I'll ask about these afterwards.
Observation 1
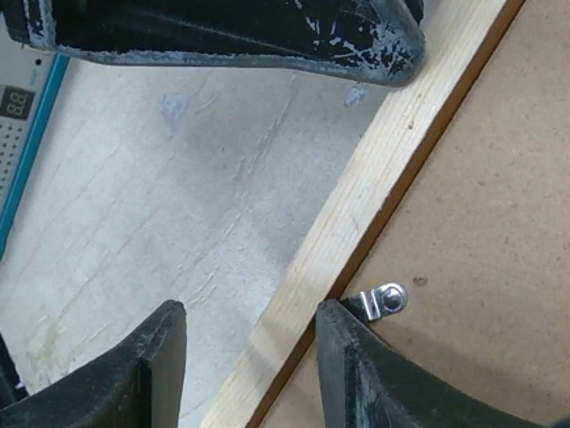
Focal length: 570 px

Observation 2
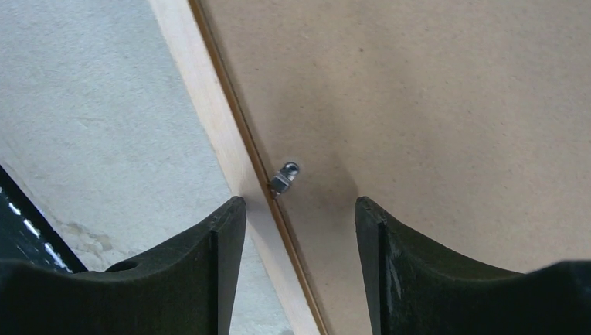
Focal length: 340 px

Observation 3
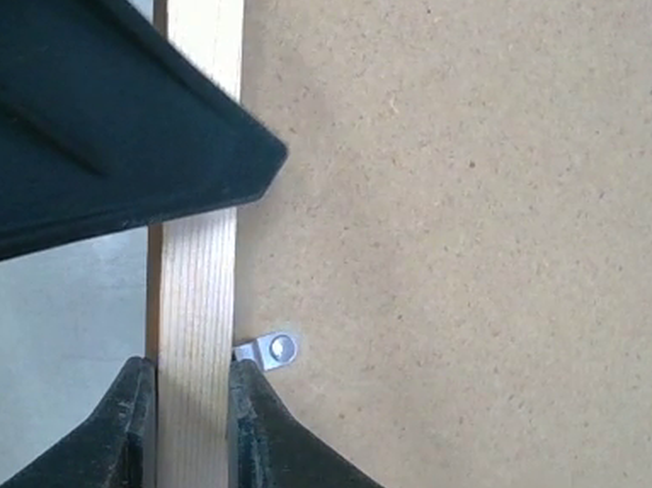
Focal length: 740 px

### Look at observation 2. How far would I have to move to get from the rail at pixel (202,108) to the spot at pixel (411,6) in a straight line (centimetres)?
9.1 centimetres

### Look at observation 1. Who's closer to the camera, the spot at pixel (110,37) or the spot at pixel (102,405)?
the spot at pixel (102,405)

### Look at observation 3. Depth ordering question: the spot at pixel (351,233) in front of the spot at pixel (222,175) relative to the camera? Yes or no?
no

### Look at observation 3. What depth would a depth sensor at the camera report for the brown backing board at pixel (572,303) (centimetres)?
17.1 centimetres

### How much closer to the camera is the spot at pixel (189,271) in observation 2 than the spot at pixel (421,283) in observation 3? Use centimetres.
8.7 centimetres

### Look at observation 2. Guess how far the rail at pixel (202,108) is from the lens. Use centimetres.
13.9 centimetres

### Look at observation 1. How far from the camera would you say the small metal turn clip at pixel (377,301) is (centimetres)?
14.6 centimetres

